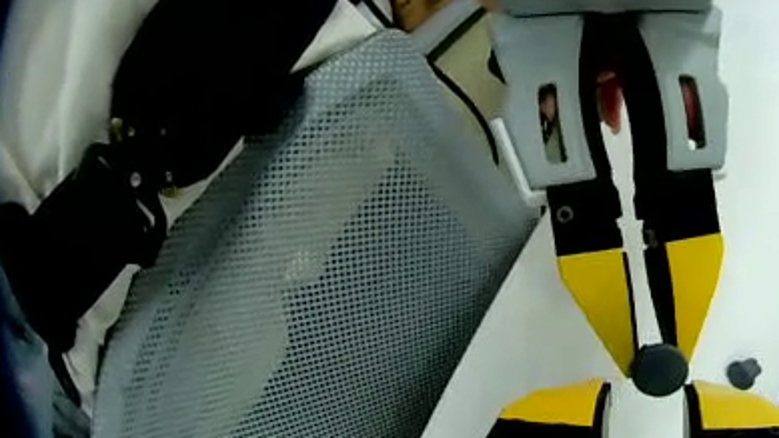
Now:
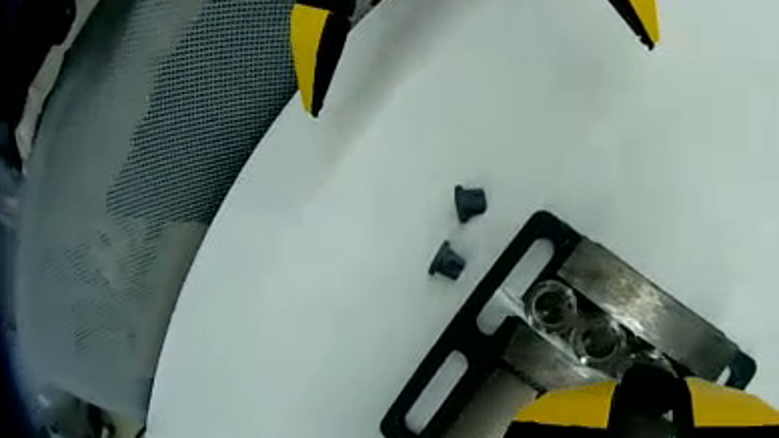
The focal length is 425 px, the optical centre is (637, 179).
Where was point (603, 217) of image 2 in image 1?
out of view
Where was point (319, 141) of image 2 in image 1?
[554, 363]
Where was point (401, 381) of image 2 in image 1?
out of view
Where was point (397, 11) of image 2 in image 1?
hidden
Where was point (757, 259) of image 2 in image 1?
out of view
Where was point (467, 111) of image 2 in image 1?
hidden
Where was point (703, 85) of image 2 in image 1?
out of view
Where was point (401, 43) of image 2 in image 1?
hidden
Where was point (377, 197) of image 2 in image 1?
hidden
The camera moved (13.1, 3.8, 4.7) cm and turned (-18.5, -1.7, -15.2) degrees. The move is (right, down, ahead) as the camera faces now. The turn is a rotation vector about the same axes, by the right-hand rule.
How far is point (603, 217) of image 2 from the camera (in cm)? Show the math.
In image 1: out of view, so can't triangulate
Depth by eye ≈ 21.1 cm
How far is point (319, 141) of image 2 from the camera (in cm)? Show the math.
In image 1: (554, 363)
Lens distortion: too large to triangulate
Depth by eye ≈ 19.9 cm
